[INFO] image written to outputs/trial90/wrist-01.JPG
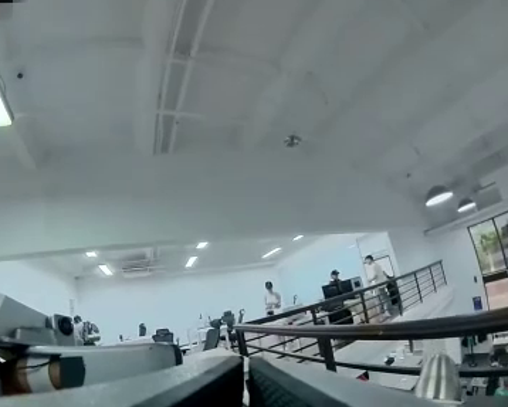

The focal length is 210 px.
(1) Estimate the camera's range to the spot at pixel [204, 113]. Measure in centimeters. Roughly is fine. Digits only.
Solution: 275
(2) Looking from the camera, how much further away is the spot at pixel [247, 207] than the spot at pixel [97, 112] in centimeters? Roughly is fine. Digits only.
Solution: 98
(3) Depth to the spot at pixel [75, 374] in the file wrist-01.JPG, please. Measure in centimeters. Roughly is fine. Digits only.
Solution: 8
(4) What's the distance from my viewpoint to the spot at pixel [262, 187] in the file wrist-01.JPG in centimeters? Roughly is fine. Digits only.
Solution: 329
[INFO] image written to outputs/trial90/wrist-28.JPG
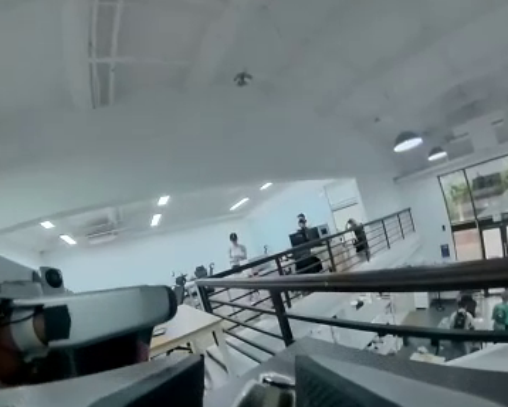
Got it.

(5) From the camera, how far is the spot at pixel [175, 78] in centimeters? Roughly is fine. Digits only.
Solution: 261
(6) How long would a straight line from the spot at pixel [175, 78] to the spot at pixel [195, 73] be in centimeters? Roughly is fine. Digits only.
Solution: 26
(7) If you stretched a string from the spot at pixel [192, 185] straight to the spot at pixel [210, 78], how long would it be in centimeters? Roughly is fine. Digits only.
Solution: 149
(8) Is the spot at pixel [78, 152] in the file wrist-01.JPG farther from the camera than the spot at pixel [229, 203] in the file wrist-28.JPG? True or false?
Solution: false
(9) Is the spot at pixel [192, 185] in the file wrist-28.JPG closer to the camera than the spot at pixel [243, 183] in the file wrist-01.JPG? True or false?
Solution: true
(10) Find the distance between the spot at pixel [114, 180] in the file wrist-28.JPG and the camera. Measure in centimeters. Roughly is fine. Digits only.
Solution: 222
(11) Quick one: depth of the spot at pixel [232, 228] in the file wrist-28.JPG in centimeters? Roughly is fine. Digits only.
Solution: 637
